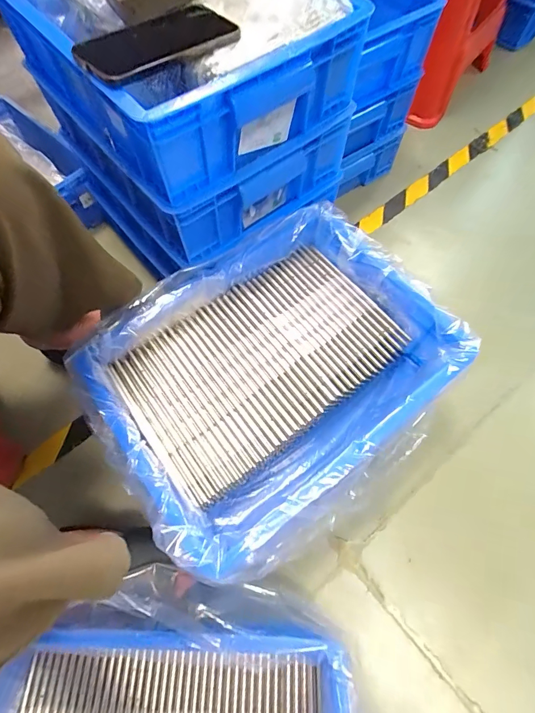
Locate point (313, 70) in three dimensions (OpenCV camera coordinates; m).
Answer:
(0.050, -0.315, 0.412)

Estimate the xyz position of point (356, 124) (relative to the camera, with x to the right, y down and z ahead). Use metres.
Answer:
(0.167, -0.436, 0.702)

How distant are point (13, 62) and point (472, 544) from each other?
1655mm

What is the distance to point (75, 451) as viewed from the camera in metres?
0.621

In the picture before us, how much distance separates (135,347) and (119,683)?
1.377 ft

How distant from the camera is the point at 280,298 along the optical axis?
54.3 cm

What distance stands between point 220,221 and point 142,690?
59.9 centimetres

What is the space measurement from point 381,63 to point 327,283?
416 millimetres

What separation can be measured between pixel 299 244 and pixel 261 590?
1.579 ft

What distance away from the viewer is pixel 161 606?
1.447ft

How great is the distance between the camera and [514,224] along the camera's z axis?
2.556 feet

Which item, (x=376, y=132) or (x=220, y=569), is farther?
(x=376, y=132)

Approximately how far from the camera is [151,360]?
0.493 metres

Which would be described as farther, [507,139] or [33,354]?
[507,139]

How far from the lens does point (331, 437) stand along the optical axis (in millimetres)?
501

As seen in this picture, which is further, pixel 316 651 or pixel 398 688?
pixel 398 688

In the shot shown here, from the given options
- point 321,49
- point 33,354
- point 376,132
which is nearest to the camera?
point 321,49

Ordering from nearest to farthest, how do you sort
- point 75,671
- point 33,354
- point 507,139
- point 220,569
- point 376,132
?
point 220,569 < point 75,671 < point 33,354 < point 376,132 < point 507,139

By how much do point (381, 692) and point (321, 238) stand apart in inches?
24.78

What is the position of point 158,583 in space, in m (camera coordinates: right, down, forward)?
(-0.134, 0.280, 0.461)

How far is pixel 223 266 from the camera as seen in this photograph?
50.0 centimetres

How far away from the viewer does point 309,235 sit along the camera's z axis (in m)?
0.560

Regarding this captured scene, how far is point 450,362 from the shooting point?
1.511ft
